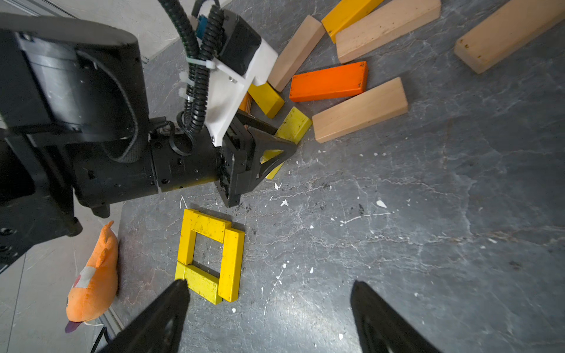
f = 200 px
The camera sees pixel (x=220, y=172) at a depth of 7.4 inches.
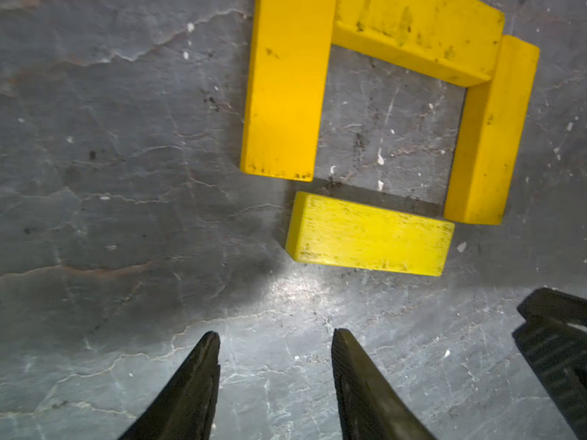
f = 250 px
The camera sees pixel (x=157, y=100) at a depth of 3.5 inches.
